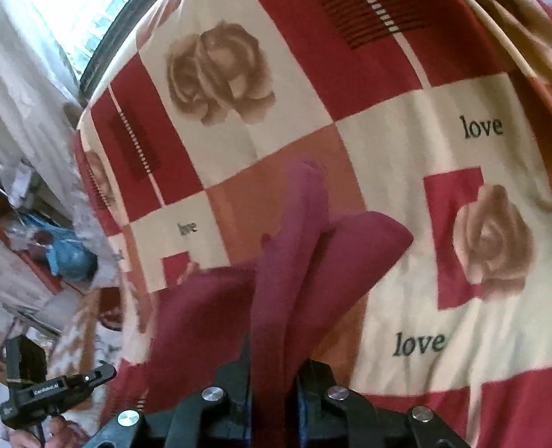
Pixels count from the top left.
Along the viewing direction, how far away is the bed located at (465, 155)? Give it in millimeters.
258 millimeters

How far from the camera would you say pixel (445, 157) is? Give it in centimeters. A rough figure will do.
27 centimeters

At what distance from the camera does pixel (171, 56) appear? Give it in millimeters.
393 millimeters

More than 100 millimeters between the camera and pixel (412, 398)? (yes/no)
yes

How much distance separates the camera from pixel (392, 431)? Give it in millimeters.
53 millimeters

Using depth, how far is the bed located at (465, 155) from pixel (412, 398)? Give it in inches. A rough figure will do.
10 inches

